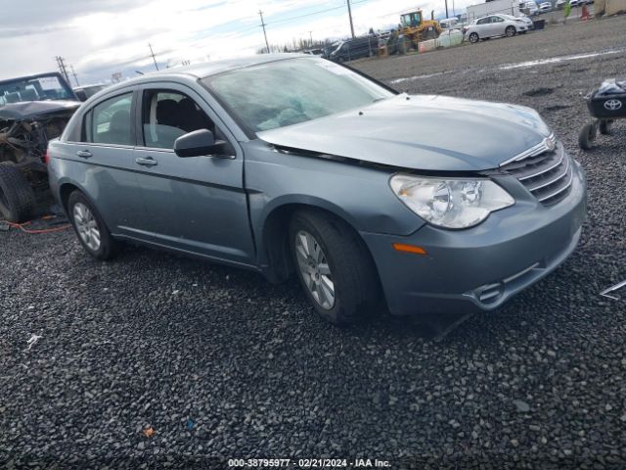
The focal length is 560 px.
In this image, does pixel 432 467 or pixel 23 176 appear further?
pixel 23 176

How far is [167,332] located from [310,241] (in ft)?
4.25

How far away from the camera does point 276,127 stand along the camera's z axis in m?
3.65

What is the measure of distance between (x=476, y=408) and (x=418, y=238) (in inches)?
33.0

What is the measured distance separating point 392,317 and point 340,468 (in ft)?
3.90

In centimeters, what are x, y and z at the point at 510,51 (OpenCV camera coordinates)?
(754, -702, 2139)

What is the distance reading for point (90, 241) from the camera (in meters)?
5.43

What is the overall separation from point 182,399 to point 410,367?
1257mm

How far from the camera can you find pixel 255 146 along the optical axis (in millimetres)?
3459

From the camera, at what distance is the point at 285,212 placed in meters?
3.40

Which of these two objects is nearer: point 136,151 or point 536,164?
point 536,164

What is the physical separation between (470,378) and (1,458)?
95.8 inches

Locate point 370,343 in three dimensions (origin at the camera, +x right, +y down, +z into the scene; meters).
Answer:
(0.33, 0.62, 3.22)

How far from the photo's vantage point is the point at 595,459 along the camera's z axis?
217cm

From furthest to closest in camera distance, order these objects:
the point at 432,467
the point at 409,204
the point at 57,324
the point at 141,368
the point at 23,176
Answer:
the point at 23,176
the point at 57,324
the point at 141,368
the point at 409,204
the point at 432,467

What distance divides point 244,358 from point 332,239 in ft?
3.02

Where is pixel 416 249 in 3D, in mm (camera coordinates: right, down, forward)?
(514, 71, 2785)

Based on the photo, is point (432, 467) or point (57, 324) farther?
point (57, 324)

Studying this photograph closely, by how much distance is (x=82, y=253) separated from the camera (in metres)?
6.01

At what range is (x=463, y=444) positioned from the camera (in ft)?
7.82

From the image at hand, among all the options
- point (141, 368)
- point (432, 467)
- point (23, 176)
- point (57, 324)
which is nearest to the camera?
point (432, 467)

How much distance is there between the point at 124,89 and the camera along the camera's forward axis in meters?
4.59

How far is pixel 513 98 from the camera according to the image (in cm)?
1023
